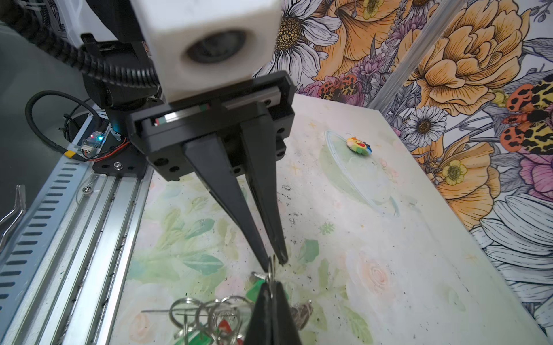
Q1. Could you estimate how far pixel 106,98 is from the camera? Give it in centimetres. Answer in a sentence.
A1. From the lens, pixel 106,98 is about 26.6 centimetres away.

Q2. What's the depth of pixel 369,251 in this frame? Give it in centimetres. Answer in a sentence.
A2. Pixel 369,251 sits 36.2 centimetres from the camera.

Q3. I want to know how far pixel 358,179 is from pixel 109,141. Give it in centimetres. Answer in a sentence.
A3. The vector from pixel 358,179 to pixel 109,141 has a length of 51.6 centimetres.

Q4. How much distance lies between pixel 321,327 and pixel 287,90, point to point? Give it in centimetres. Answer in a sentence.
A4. The 3D distance between pixel 321,327 and pixel 287,90 comes to 28.8 centimetres.

